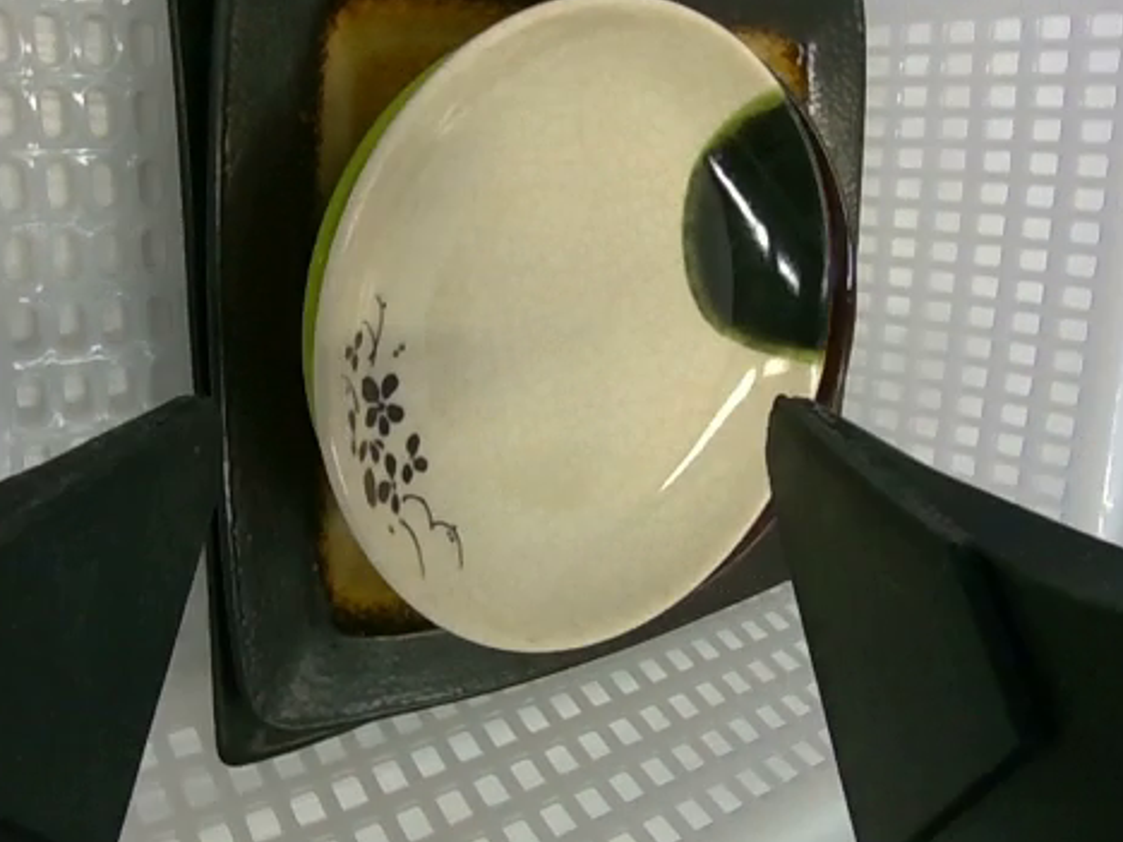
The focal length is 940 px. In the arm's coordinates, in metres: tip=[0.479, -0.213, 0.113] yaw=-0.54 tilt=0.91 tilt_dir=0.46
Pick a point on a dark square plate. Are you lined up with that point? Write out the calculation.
Dark square plate: at (269, 87)
Going straight down, the gripper lands at: (355, 362)
Gap right in the image ≈ -0.012 m
Gap up in the image ≈ 0.056 m
Image right, in the arm's axes = (cos(yaw), sin(yaw)) = (cos(-0.54), sin(-0.54)) = (0.858, -0.514)
Image up, in the arm's axes = (-sin(yaw), cos(yaw)) = (0.514, 0.858)
Move = gap right × image right + gap up × image up = -0.012 × (0.858, -0.514) + 0.056 × (0.514, 0.858) = (0.018, 0.054) m
New position = tip + move = (0.479, -0.213) + (0.018, 0.054) = (0.497, -0.159) m
Length of the move = √(0.018² + 0.054²) = 0.057 m
Lined up (within 0.02 m)? 0.057 ≥ 0.02, so no
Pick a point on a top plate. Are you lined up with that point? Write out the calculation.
Top plate: at (557, 315)
Going straight down, the gripper lands at: (355, 362)
Gap right in the image ≈ 0.052 m
Gap up in the image ≈ 0.004 m
Image right, in the arm's axes = (cos(yaw), sin(yaw)) = (cos(-0.54), sin(-0.54)) = (0.858, -0.514)
Image up, in the arm's axes = (-sin(yaw), cos(yaw)) = (0.514, 0.858)
Move = gap right × image right + gap up × image up = 0.052 × (0.858, -0.514) + 0.004 × (0.514, 0.858) = (0.047, -0.023) m
New position = tip + move = (0.479, -0.213) + (0.047, -0.023) = (0.526, -0.236) m
Length of the move = √(0.047² + (-0.023)²) = 0.052 m
Lined up (within 0.02 m)? 0.052 ≥ 0.02, so no
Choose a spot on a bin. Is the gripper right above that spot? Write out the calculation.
Bin: at (1001, 207)
Going straight down, the gripper lands at: (355, 362)
Gap right in the image ≈ 0.218 m
Gap up in the image ≈ 0.025 m
Image right, in the arm's axes = (cos(yaw), sin(yaw)) = (cos(-0.54), sin(-0.54)) = (0.858, -0.514)
Image up, in the arm's axes = (-sin(yaw), cos(yaw)) = (0.514, 0.858)
Move = gap right × image right + gap up × image up = 0.218 × (0.858, -0.514) + 0.025 × (0.514, 0.858) = (0.200, -0.091) m
New position = tip + move = (0.479, -0.213) + (0.200, -0.091) = (0.679, -0.304) m
Length of the move = √(0.200² + (-0.091)²) = 0.220 m
Lined up (within 0.02 m)? 0.220 ≥ 0.02, so no
